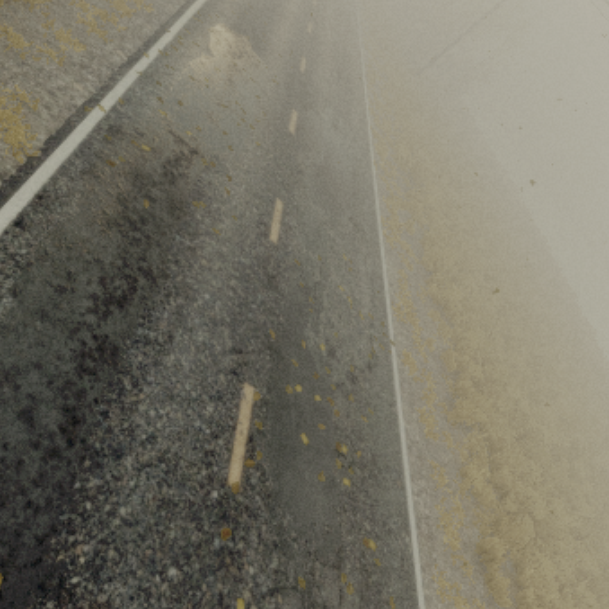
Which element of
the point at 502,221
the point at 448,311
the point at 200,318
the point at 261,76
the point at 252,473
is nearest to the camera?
the point at 252,473

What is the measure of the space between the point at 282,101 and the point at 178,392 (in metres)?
10.6

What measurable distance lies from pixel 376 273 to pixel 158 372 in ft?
25.3

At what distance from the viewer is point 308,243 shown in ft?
38.8

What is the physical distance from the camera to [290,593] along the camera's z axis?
686 centimetres

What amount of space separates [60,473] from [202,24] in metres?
12.3

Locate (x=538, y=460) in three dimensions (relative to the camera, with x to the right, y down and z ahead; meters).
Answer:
(5.92, 3.84, 14.49)

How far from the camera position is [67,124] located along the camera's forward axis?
8.62m

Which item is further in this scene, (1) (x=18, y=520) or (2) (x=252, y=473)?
(2) (x=252, y=473)

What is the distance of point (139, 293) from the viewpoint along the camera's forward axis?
7.62m

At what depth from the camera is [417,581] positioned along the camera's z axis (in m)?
8.81

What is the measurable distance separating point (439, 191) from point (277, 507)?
18.5 metres

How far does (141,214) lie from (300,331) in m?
3.20

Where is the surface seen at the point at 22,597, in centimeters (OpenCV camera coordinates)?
(-214, 221, 501)

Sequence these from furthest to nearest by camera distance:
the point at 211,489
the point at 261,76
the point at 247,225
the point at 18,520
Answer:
the point at 261,76 > the point at 247,225 > the point at 211,489 > the point at 18,520

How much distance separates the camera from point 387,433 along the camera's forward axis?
33.8ft

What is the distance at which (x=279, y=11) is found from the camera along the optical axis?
20.5 metres

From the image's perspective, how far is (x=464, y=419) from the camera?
1280 centimetres

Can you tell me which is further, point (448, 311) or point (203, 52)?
point (448, 311)

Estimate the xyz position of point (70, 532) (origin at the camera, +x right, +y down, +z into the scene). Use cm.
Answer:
(-198, 192, 551)

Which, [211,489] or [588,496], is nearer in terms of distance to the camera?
[211,489]

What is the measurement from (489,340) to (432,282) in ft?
9.54
